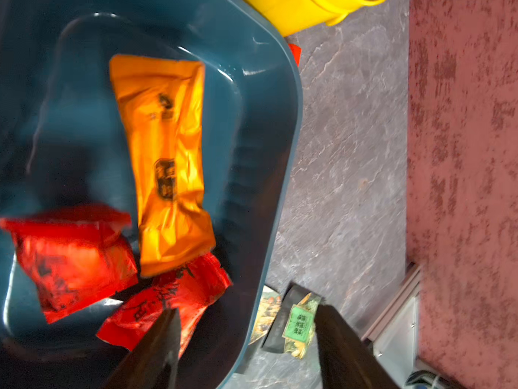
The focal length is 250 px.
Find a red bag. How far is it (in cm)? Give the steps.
Location: (74, 254)
Edge pixels: (59, 209), (101, 299)
Span in the image = √((101 - 59)² + (299 - 209)²) = 99 px
Real span ≈ 5.4 cm
Depth = focal length · real span / span in the image = 250 · 5.4 / 99 = 13.6 cm
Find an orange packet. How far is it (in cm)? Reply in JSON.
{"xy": [158, 88], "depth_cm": 15.4}
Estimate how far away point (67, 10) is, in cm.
13.7
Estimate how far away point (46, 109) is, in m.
0.146
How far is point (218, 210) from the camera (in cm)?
22.5
